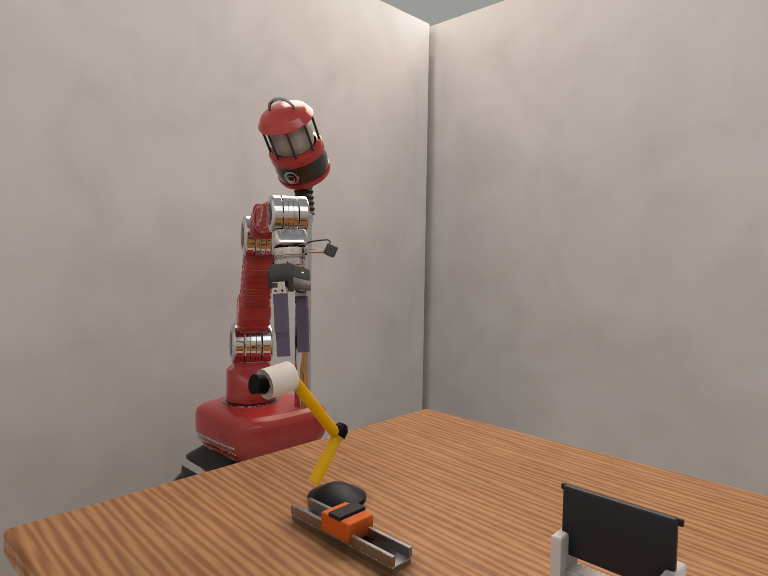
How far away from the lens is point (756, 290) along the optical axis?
2234 millimetres

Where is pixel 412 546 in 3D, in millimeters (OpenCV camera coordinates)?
(49, 442, 966)

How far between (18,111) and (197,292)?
2.877 ft

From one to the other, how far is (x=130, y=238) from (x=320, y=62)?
126.6 cm

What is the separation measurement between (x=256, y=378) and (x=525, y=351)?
2.194 metres

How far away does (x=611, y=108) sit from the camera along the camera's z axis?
260.7 cm

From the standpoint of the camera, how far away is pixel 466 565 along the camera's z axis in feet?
2.983

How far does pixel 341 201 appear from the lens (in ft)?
9.423

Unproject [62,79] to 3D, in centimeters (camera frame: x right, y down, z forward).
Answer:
(-110.0, -71.3, 193.3)

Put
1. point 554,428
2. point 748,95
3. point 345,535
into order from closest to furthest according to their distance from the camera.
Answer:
point 345,535, point 748,95, point 554,428

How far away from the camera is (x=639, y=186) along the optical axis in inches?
99.66

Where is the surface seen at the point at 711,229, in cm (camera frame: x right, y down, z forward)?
(135.5, -24.2, 233.8)

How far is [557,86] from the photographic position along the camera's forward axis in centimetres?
278.7

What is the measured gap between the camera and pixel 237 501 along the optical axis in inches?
44.58

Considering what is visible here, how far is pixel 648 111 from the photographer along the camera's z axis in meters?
2.495

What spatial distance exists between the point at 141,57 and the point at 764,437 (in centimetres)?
281.9

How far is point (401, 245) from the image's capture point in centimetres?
321.4

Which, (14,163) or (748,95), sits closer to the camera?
(14,163)

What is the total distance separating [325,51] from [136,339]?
1.613 m

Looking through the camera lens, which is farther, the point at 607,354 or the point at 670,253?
the point at 607,354

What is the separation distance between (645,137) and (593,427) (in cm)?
136.2

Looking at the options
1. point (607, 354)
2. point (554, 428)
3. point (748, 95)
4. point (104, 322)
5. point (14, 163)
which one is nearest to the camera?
point (14, 163)

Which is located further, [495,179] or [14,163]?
[495,179]
